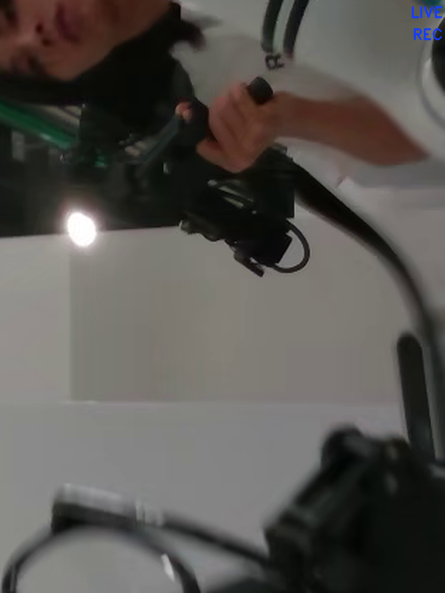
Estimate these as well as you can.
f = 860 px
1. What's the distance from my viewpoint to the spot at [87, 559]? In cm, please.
approx. 93.8 cm
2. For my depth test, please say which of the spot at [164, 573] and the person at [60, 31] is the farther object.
the person at [60, 31]
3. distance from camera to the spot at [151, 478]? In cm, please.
approx. 93.2 cm
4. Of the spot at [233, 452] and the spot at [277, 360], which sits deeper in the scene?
the spot at [277, 360]
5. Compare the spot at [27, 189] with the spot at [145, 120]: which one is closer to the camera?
the spot at [145, 120]
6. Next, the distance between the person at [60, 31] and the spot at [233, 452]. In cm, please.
approx. 59.2 cm
